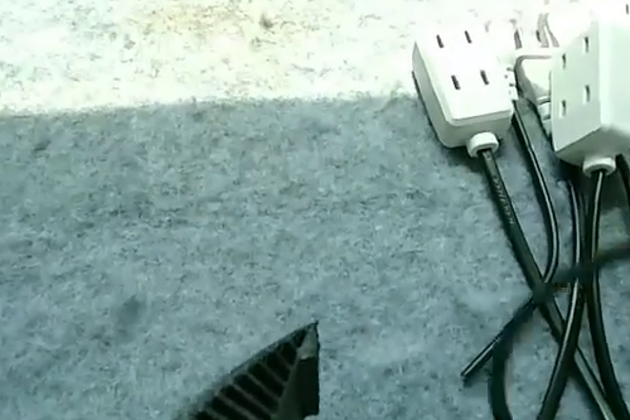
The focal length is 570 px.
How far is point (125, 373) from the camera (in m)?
0.188
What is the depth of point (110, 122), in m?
0.236
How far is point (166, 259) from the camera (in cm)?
20.7
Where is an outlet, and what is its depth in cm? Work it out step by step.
Pixel: (461, 82)
Edges: (422, 98), (505, 76)
Size in pixels = √((505 − 422)² + (98 − 76)²) = 86 px
Actual size ≈ 3.3 cm
Depth = focal length × actual size / size in pixels = 570 × 3.3 / 86 = 21.9 cm
